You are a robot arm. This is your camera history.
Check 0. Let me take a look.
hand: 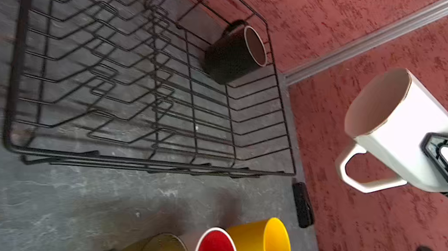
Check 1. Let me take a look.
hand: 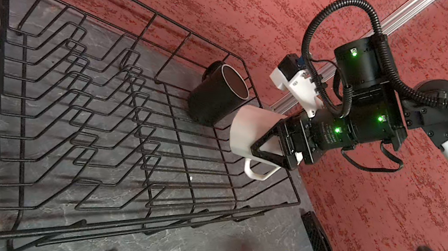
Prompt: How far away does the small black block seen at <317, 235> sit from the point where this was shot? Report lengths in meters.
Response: approx. 0.727 meters

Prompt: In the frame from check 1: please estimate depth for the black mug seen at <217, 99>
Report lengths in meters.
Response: approx. 0.564 meters

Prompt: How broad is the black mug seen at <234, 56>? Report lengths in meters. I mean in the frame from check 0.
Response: approx. 0.089 meters

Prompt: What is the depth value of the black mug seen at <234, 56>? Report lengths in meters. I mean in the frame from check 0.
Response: approx. 0.561 meters

